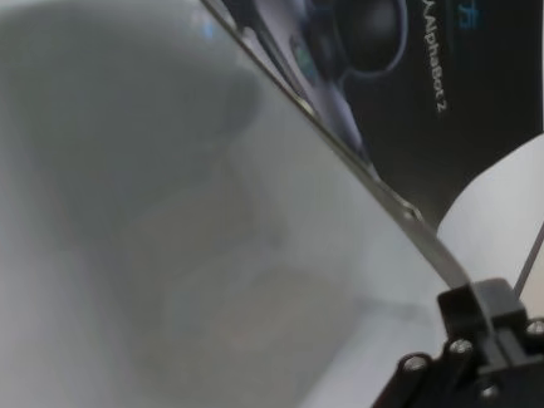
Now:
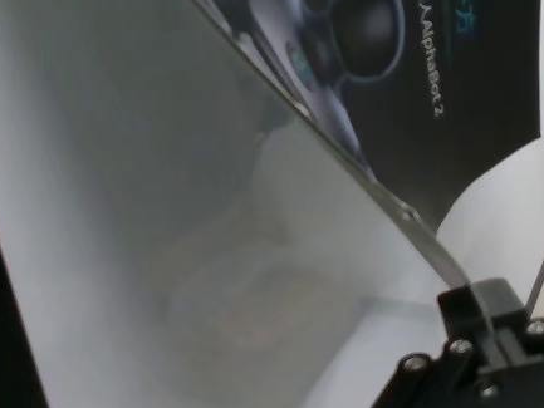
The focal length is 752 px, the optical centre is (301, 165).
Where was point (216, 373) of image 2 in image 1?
[158, 373]
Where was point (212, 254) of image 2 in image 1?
[154, 256]
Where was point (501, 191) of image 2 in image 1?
[480, 192]
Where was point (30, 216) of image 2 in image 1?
out of view
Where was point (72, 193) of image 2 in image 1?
out of view
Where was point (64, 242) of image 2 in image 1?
out of view
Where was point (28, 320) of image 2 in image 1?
out of view
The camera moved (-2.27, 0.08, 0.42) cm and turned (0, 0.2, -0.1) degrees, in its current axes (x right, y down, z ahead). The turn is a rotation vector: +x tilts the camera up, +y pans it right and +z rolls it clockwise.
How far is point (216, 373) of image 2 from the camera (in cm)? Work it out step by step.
In image 1: (158, 373)
Lens distortion: small
Without the rotation = (158, 373) rotated by (0, -0.2, 0.1) degrees = (155, 373)
Parallax in x = 155 - 216 = -61 px
Pixels from centre = 155 - 301 = -146 px
Depth = (focal length · move right - pixels from centre · move ahead) / parallax = (752 · (-2.27) - (-146) · 0.42) / (-61) = (-1707.04 - (-61.32)) / (-61) = -1645.72 / (-61) = 27.0 cm
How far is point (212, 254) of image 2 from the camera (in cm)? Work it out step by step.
In image 1: (154, 256)
Lens distortion: small
Without the rotation = (154, 256) rotated by (0, -0.2, 0.1) degrees = (151, 256)
Parallax in x = 151 - 212 = -61 px
Pixels from centre = 151 - 301 = -150 px
Depth = (focal length · move right - pixels from centre · move ahead) / parallax = (752 · (-2.27) - (-150) · 0.42) / (-61) = (-1707.04 - (-63)) / (-61) = -1644.04 / (-61) = 27.0 cm
